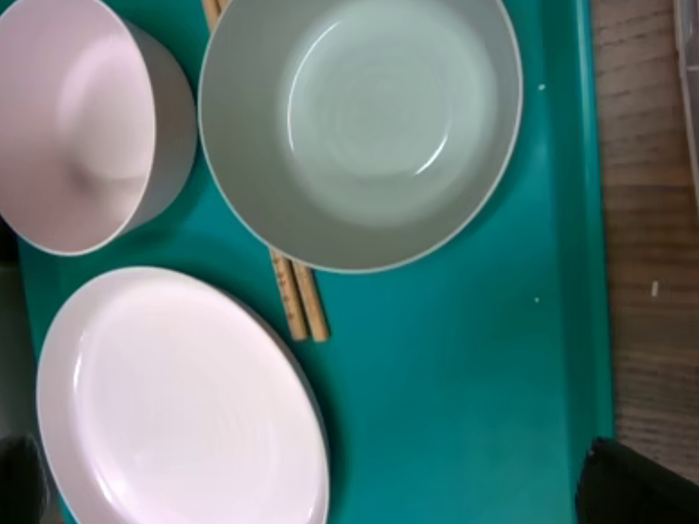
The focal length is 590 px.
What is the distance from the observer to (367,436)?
272mm

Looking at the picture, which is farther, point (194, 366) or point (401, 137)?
point (194, 366)

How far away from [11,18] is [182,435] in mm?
225

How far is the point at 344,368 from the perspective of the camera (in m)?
0.271

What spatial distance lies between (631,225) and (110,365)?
271 millimetres

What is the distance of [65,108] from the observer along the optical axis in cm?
30.1

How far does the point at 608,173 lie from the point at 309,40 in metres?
0.128

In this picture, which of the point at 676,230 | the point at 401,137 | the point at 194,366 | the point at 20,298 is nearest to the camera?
the point at 676,230

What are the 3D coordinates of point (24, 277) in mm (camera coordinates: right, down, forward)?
(-190, 9, 327)

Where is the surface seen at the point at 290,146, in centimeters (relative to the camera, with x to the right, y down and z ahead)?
(-2.6, -5.1, 25.3)

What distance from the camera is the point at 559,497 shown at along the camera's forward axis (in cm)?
24.3

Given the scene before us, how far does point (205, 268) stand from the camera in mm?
291

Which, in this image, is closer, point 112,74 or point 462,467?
point 462,467

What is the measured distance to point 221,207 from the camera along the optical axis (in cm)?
28.1

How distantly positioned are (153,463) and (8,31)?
9.40 inches

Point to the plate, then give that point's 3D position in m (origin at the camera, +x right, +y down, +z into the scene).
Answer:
(184, 419), at (-0.090, 0.086, 0.313)

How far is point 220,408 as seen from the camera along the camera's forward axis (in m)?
0.302

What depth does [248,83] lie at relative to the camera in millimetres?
233
